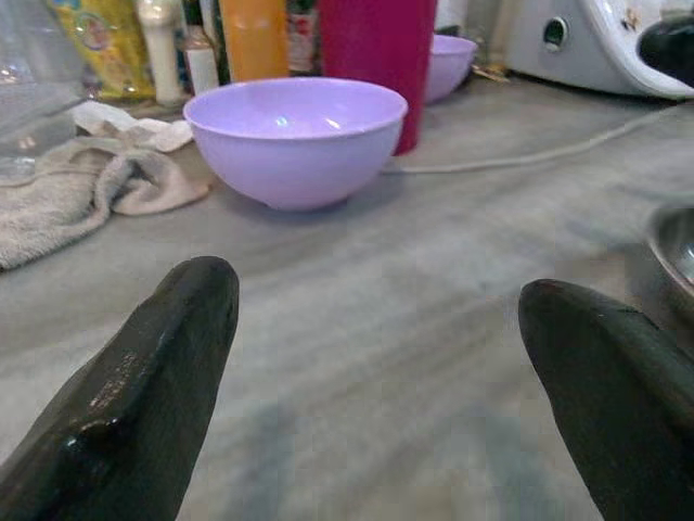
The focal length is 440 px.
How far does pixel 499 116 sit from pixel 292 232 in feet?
1.05

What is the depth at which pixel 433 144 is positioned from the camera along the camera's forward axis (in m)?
0.40

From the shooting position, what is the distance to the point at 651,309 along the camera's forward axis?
210 mm

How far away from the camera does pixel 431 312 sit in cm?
20.8

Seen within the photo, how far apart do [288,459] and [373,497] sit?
0.100 feet

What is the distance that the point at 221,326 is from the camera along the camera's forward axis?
90 mm

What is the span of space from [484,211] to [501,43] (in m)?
0.51

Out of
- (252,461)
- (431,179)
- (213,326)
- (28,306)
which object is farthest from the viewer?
(431,179)

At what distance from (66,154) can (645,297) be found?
1.197 feet

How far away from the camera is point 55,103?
0.33 m

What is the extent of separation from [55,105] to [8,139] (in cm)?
6.4

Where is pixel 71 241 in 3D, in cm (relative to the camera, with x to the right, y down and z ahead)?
(-16.5, -1.0, 25.5)

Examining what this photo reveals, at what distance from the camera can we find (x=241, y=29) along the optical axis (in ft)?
1.11

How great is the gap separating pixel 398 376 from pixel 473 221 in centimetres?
14.1

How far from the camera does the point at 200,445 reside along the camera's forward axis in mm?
78

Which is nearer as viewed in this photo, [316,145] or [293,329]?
[293,329]

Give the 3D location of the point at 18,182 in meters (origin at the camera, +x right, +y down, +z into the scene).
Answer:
(-0.205, -0.047, 0.267)

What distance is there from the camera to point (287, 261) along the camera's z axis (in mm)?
244

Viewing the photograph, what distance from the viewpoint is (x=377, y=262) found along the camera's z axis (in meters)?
0.24

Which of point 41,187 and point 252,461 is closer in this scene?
point 252,461

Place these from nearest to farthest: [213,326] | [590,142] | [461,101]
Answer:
[213,326]
[590,142]
[461,101]

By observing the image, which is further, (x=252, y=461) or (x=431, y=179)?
(x=431, y=179)

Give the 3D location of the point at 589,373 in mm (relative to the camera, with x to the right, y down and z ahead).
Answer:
(41, 20, 75)
